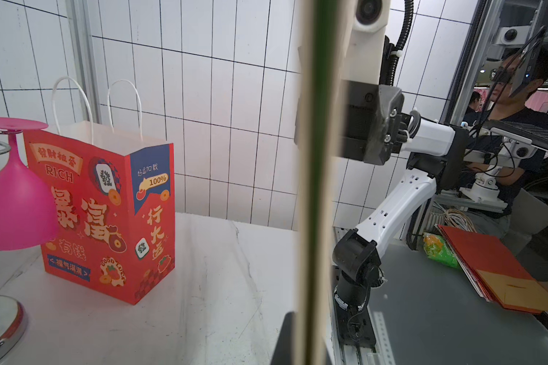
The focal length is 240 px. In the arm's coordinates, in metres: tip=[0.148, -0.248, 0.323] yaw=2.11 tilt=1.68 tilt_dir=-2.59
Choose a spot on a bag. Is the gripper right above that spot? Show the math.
Bag: at (104, 168)
Spot straight below the gripper: (292, 321)
Offset right in the picture ≈ -0.280 m
Offset up in the picture ≈ 0.285 m
Picture right, in the arm's axes = (cos(yaw), sin(yaw)) = (cos(2.11), sin(2.11)) = (-0.513, 0.858)
Picture up, in the arm's axes = (-sin(yaw), cos(yaw)) = (-0.858, -0.513)
Move = offset right * picture right + offset up * picture up = -0.280 * (-0.513, 0.858) + 0.285 * (-0.858, -0.513) = (-0.101, -0.386) m
Target = tip + move = (0.148, -0.248) + (-0.101, -0.386) = (0.047, -0.634) m
Distance to move = sqrt((-0.101)^2 + (-0.386)^2) = 0.399 m
Lined up (within 0.02 m)? 0.399 >= 0.02, so no
